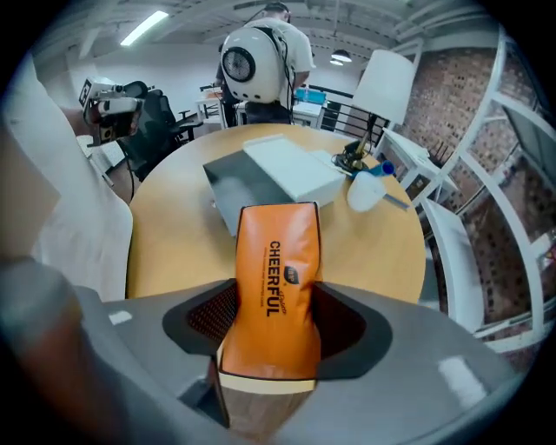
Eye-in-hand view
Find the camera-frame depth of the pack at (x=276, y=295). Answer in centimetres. 8.1 cm.
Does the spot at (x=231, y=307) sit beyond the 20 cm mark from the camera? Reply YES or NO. NO.
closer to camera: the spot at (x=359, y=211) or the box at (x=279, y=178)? The box at (x=279, y=178).
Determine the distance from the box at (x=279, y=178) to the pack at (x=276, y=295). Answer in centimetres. 20.7 cm.
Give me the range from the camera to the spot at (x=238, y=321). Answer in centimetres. 7.9 cm.
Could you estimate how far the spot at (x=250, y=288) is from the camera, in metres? 0.085 m.
